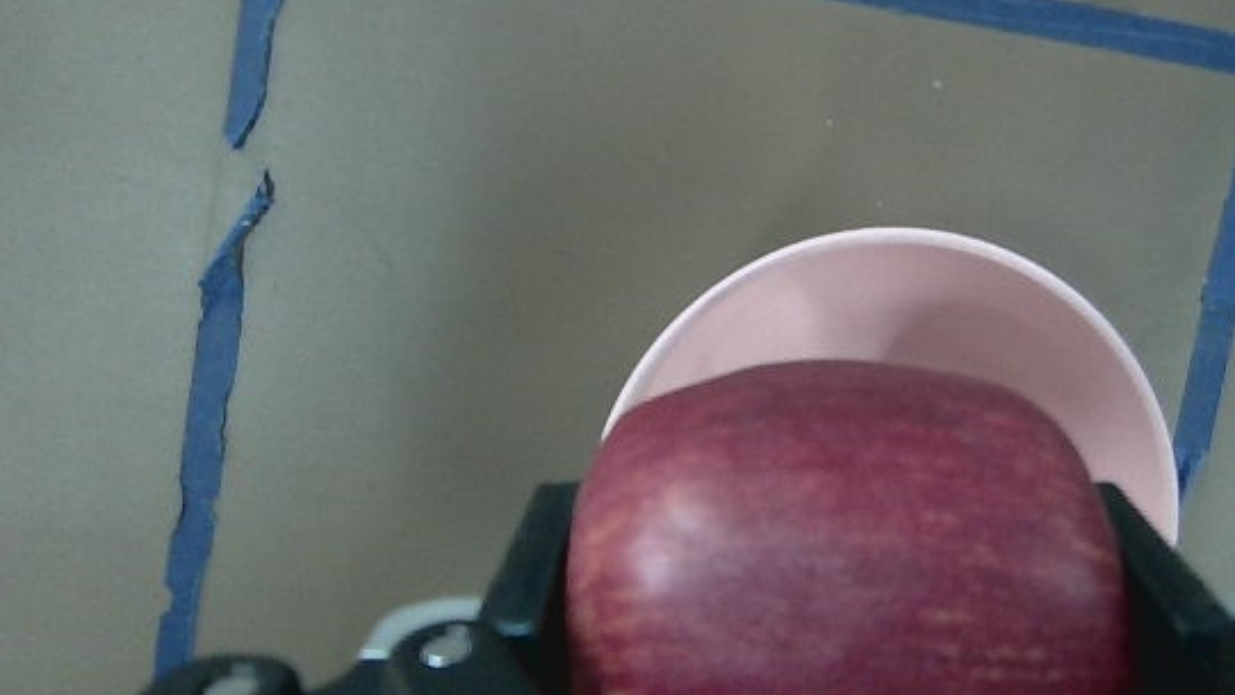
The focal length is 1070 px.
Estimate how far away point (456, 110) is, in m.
0.250
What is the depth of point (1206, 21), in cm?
26.2
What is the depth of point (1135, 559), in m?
0.127
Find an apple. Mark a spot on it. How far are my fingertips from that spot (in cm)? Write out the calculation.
Where the fingertips would meet: pixel (824, 542), depth ≈ 15.9 cm
Apple: pixel (848, 616), depth ≈ 12.3 cm
Forward = object depth - fingertip depth = 12.3 - 15.9 = -3.6 cm
Right of the fingertips ≈ 0.0 cm
Down from the fingertips ≈ 0.0 cm
Total distance = √(forward² + right² + down²) = √((-3.6)² + 0.0² + 0.0²) = 3.6 cm
